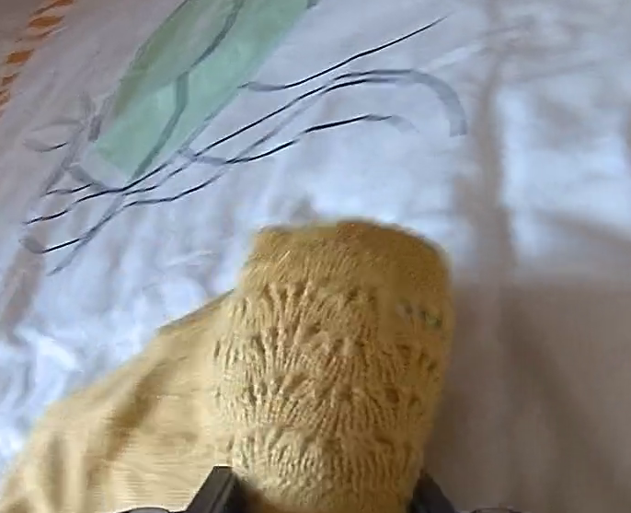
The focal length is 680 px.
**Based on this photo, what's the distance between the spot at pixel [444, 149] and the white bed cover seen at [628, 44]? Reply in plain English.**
roughly 0.080 m

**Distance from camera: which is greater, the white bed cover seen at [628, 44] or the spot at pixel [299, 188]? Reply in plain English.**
The spot at pixel [299, 188] lies farther out.

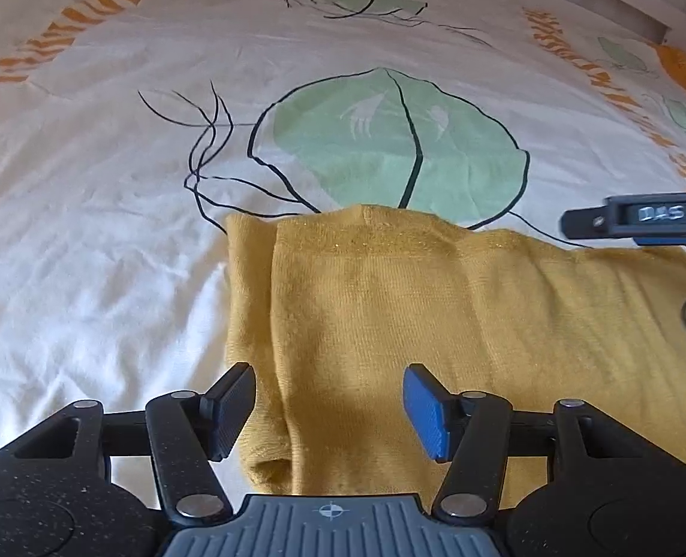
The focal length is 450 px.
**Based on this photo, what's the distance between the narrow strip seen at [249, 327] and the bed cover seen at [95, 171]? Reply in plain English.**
roughly 0.169 m

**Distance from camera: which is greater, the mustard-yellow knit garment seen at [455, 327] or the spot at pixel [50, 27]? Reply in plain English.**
The spot at pixel [50, 27] lies farther out.

